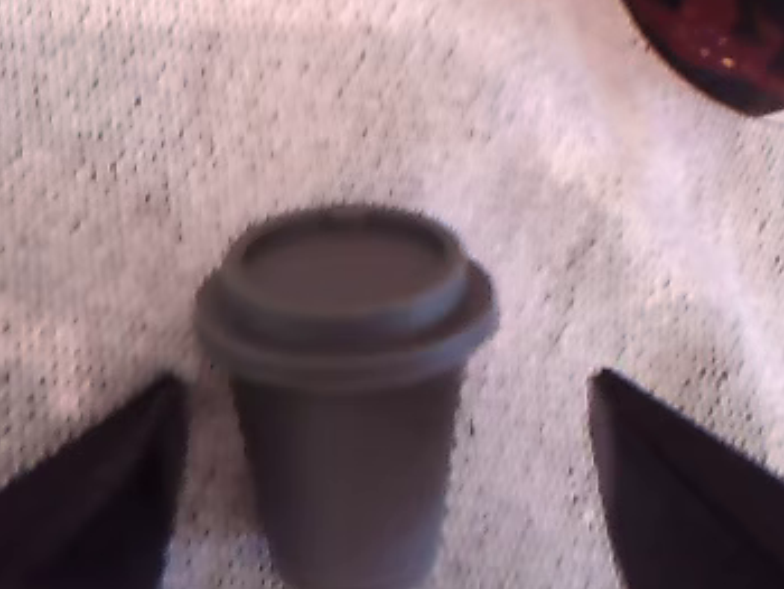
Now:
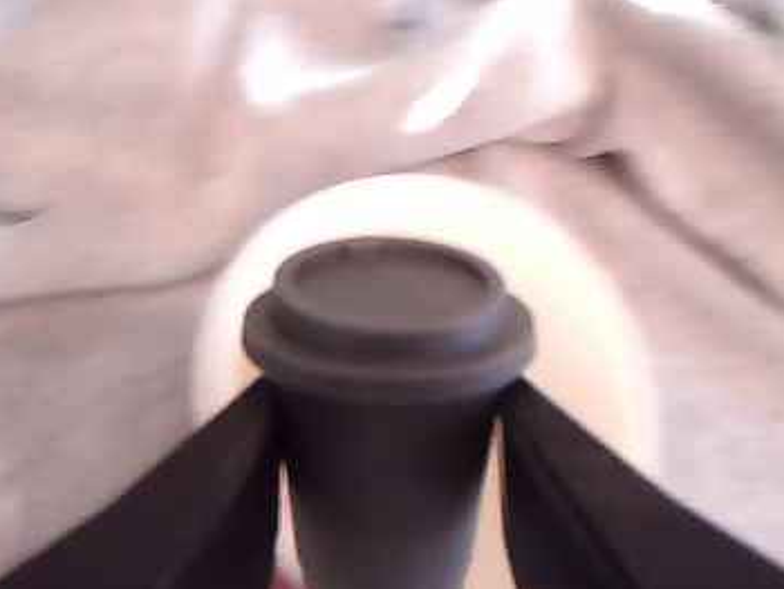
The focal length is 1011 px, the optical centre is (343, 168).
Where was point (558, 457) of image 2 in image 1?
on the gripper
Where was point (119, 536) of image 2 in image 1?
on the gripper
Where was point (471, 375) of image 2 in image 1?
moved
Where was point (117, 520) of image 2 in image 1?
on the gripper
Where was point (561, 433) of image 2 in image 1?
on the gripper
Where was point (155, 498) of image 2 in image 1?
on the gripper
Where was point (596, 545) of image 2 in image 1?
on the gripper
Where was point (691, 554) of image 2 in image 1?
on the gripper
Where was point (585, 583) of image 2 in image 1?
on the gripper
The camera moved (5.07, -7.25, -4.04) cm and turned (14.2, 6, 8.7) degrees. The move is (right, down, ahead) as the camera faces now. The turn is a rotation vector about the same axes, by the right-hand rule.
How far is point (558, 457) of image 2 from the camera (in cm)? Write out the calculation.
Same point in image 1: it moves with the camera, so can't triangulate
Estimated depth ≈ 10.3 cm
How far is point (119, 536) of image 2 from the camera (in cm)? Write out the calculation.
Same point in image 1: it moves with the camera, so can't triangulate
Estimated depth ≈ 9.1 cm
